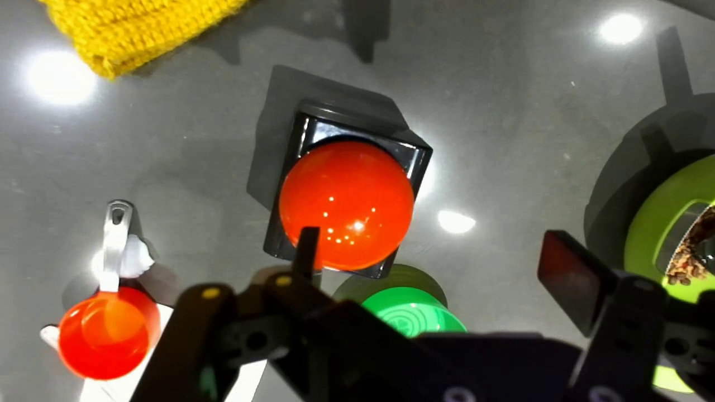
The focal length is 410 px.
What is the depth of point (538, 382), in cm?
8.3
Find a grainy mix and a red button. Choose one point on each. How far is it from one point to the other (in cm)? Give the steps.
Grainy mix: at (686, 269), depth ~ 40.1 cm
Red button: at (346, 191), depth ~ 24.6 cm
Difference in the image plane ~ 33.5 cm
Depth difference = 40.1 - 24.6 = 15.5 cm
Straight-line distance = sqrt(difference in the image plane**2 + depth difference**2) = sqrt(33.5**2 + 15.5**2) = 36.9 cm
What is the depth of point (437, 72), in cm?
33.2
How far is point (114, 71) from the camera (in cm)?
29.1
